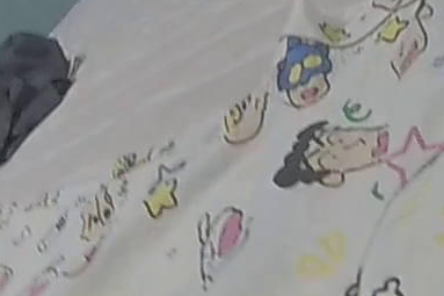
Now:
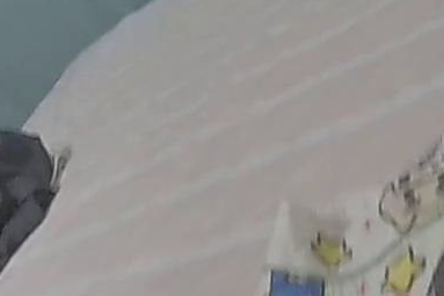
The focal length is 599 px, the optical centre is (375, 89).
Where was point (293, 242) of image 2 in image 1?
[305, 20]
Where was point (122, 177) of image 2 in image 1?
[141, 54]
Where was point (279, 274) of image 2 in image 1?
[294, 39]
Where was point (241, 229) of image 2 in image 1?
[256, 48]
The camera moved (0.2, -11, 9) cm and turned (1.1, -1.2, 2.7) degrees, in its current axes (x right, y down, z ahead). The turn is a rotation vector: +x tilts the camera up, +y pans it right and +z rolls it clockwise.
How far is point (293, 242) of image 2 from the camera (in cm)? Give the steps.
Match in image 1: (305, 20)
Lens distortion: small
Without the rotation = (305, 20) rotated by (-1.1, 1.2, -2.7) degrees = (315, 35)
Disparity in y = 35 - 242 = -207 px
Pixels from centre = 35 - 89 = -54 px
Depth = (focal length × move down - pixels from centre × move ahead) / disparity = (599 × (-11) - (-54) × 9) / (-207) = (-6589 - (-486)) / (-207) = -6103 / (-207) = 29.5 cm
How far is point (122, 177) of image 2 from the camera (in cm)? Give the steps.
Match in image 1: (141, 54)
Lens distortion: too large to triangulate
Estimated depth ≈ 61.8 cm
